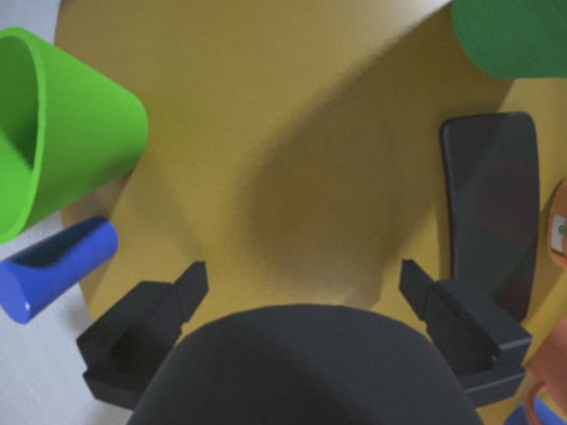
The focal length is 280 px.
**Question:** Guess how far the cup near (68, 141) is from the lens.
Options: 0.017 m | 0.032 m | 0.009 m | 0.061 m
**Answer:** 0.061 m

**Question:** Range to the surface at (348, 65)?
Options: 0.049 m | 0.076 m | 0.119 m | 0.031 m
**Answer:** 0.119 m

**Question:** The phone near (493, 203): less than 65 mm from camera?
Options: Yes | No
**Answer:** No

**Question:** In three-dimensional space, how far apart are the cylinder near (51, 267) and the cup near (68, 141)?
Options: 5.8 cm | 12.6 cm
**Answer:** 5.8 cm

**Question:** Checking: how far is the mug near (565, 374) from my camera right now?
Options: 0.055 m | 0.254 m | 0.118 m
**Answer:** 0.118 m

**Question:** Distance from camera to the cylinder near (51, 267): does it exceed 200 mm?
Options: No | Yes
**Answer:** No

